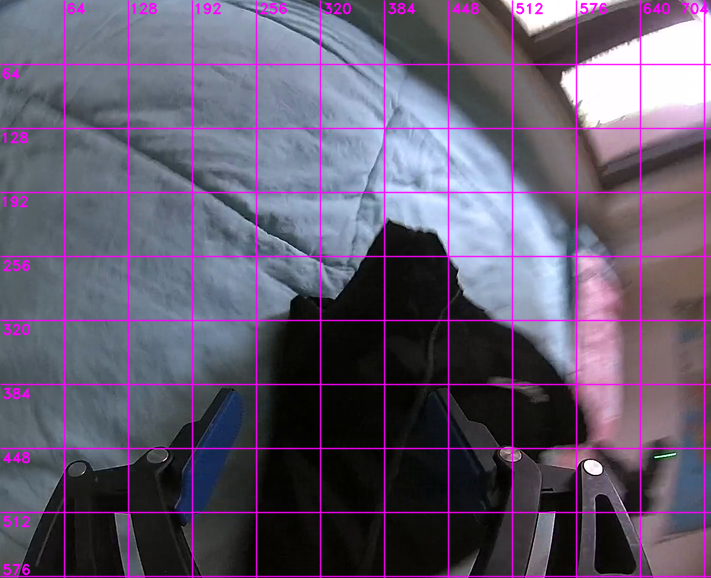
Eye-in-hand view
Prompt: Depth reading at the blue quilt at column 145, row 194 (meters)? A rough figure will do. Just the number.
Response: 0.18

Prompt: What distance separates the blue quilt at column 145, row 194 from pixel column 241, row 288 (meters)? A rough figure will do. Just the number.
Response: 0.11

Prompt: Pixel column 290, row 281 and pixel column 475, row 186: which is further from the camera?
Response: pixel column 475, row 186

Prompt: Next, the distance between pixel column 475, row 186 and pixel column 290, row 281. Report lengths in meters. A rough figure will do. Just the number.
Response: 0.46

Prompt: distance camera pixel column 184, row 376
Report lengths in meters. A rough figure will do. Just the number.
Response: 0.18

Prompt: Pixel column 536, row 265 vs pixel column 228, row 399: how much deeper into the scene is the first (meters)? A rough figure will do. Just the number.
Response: 0.59

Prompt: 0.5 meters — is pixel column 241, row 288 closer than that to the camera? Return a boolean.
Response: true

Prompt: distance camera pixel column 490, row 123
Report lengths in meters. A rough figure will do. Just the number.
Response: 0.65

